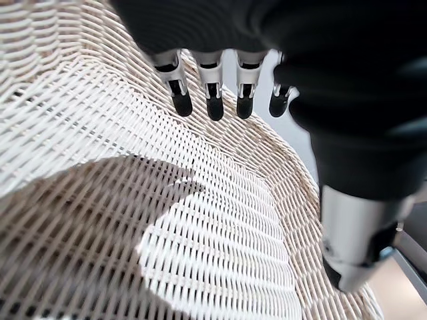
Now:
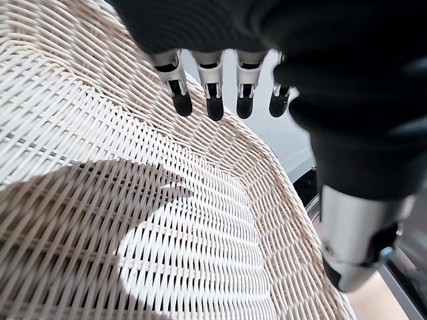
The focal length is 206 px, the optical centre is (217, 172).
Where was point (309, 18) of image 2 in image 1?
on the gripper
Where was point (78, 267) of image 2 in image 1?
[133, 233]
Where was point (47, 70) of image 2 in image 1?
[108, 79]
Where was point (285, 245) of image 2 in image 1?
[310, 242]
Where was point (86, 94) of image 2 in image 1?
[136, 99]
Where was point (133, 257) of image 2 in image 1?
[173, 232]
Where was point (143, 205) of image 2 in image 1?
[181, 192]
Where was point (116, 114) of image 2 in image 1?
[159, 116]
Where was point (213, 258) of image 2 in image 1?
[241, 246]
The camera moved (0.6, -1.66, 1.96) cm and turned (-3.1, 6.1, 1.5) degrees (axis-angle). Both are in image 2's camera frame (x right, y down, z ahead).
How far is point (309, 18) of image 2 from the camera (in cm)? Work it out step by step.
Match in image 1: it moves with the camera, so can't triangulate
Estimated depth ≈ 4.6 cm
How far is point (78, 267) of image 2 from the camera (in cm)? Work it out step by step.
Match in image 1: (133, 233)
Lens distortion: small
Corrected for the turn = (133, 233) rotated by (3.1, -6.1, -1.5) degrees = (109, 226)
Shift in y = 226 - 267 = -41 px
Pixels from centre = 226 - 172 = 54 px
Depth = (focal length × move down - pixels from centre × move ahead) / shift = (206 × (-1.66) - 54 × 1.96) / (-41) = (-341.96 - 105.84) / (-41) = -447.8 / (-41) = 10.9 cm
